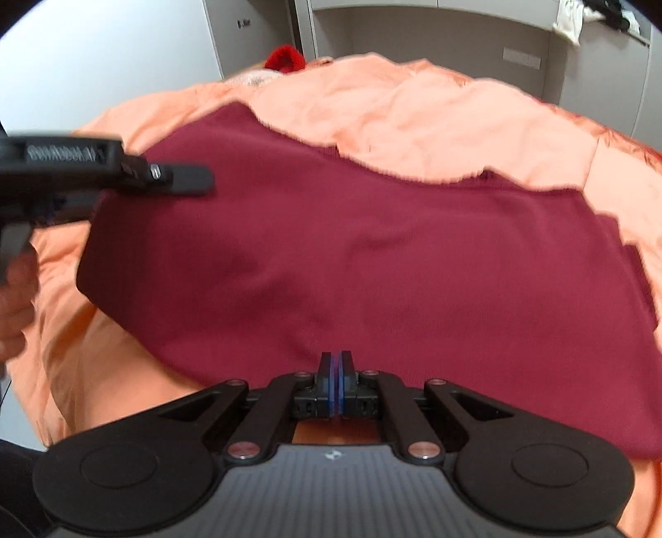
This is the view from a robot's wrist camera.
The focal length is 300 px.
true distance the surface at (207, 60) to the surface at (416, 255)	1.941 m
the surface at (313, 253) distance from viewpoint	0.196 m
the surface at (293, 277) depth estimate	0.187 m
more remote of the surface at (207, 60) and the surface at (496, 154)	The surface at (207, 60)
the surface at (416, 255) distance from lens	0.204 m
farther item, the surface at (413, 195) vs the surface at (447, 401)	The surface at (413, 195)
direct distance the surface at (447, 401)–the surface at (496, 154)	0.346 m
